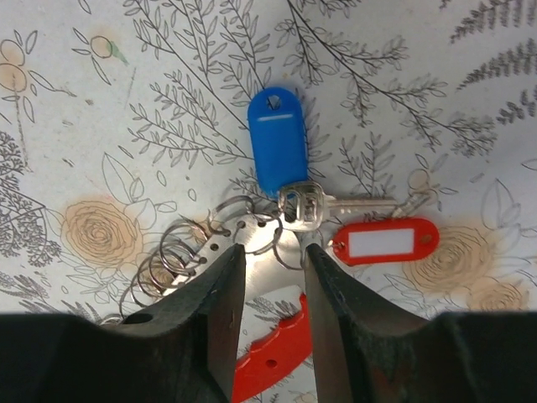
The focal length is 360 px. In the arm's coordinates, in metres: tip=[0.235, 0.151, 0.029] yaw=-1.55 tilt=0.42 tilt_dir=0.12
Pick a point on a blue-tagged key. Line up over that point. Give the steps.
Blue-tagged key: pixel (276, 121)
Going straight down, the gripper lands at: (276, 224)
Gap right in the picture ≈ 0.000 m
Gap up in the picture ≈ 0.048 m
Picture right, in the arm's axes = (cos(yaw), sin(yaw)) = (cos(-1.55), sin(-1.55)) = (0.021, -1.000)
Picture up, in the arm's axes = (-sin(yaw), cos(yaw)) = (1.000, 0.021)
Move = gap right × picture right + gap up × picture up = 0.000 × (0.021, -1.000) + 0.048 × (1.000, 0.021) = (0.048, 0.001) m
Goal = tip + move = (0.235, 0.151) + (0.048, 0.001) = (0.283, 0.152) m
Length of the move = √(0.048² + 0.001²) = 0.048 m
Lined up already (within 0.02 m)? 0.048 ≥ 0.02, so no
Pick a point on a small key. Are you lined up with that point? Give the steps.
Small key: pixel (313, 205)
Going straight down, the gripper lands at: (276, 224)
Gap right in the picture ≈ 0.016 m
Gap up in the picture ≈ 0.010 m
Picture right, in the arm's axes = (cos(yaw), sin(yaw)) = (cos(-1.55), sin(-1.55)) = (0.021, -1.000)
Picture up, in the arm's axes = (-sin(yaw), cos(yaw)) = (1.000, 0.021)
Move = gap right × picture right + gap up × picture up = 0.016 × (0.021, -1.000) + 0.010 × (1.000, 0.021) = (0.010, -0.016) m
Goal = tip + move = (0.235, 0.151) + (0.010, -0.016) = (0.245, 0.135) m
Length of the move = √(0.010² + (-0.016)²) = 0.019 m
Lined up (within 0.02 m)? 0.019 < 0.02, so yes
